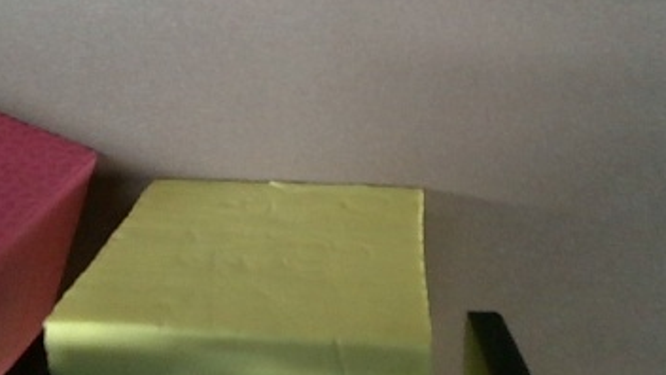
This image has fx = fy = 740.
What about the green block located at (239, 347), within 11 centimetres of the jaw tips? yes
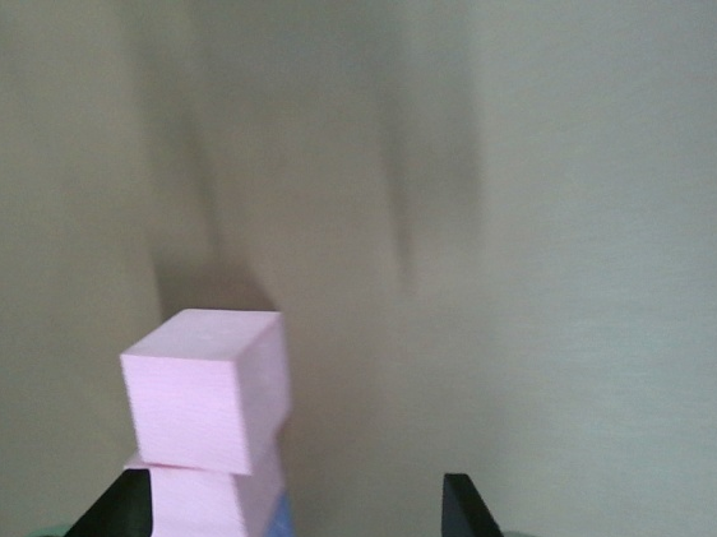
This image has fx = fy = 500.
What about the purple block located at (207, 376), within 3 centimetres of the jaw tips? no
